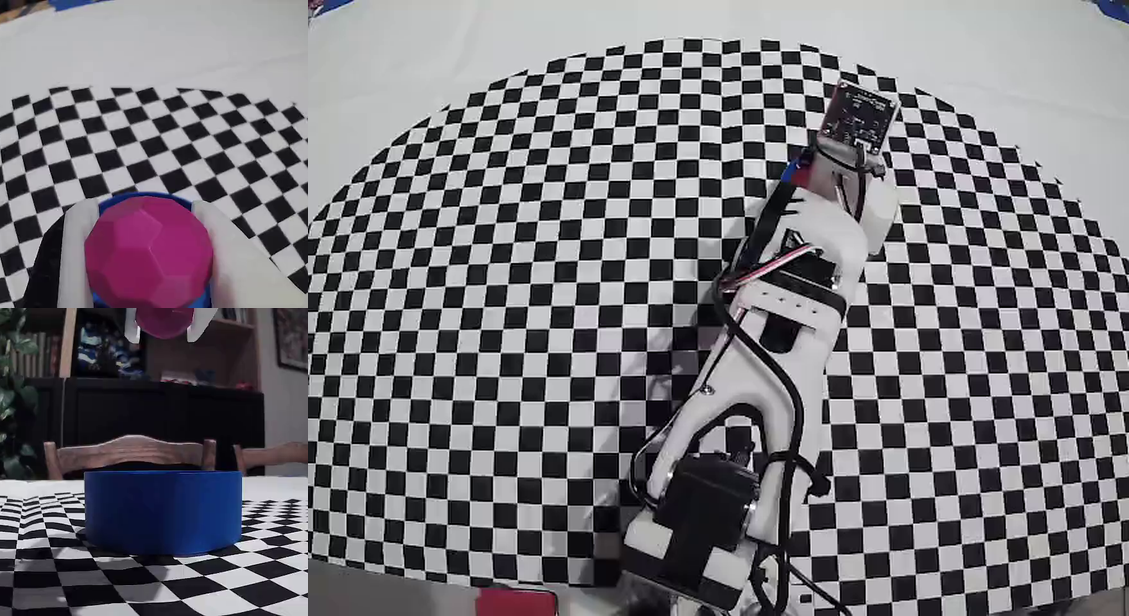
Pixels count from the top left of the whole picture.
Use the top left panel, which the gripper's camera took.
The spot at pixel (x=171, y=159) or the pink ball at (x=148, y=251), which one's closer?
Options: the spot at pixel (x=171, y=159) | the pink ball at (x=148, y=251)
the pink ball at (x=148, y=251)

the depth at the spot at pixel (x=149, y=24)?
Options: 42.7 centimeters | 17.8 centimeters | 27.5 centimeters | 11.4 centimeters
42.7 centimeters

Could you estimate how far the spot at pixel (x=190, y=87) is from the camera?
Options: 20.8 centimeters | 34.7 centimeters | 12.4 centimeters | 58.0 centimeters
34.7 centimeters

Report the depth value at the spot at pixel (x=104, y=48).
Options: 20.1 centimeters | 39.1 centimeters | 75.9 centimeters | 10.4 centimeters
39.1 centimeters

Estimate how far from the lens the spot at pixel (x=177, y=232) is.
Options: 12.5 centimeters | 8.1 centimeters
8.1 centimeters

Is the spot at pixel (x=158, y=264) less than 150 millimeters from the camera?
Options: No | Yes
Yes

